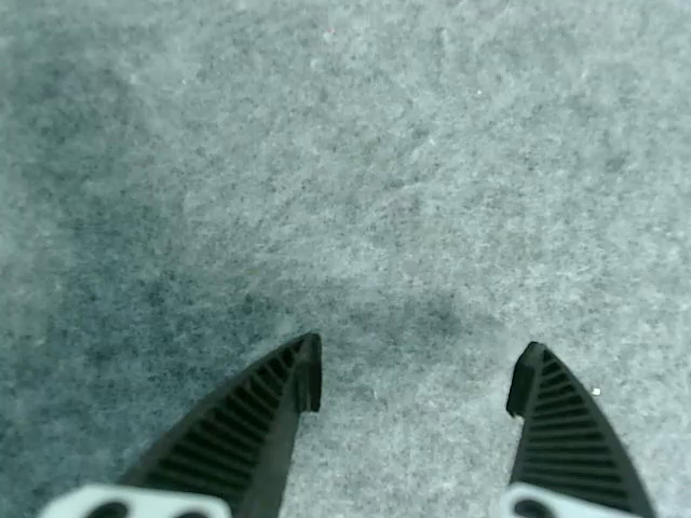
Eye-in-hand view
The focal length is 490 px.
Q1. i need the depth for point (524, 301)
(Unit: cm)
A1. 14.2 centimeters.

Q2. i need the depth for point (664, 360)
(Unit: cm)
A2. 14.3 centimeters.

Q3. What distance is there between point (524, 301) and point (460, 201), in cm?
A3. 3.5 centimeters.

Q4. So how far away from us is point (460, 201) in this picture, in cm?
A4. 14.5 centimeters.

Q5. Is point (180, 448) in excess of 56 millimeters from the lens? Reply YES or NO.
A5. YES.

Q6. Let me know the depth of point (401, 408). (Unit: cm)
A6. 13.5 centimeters.

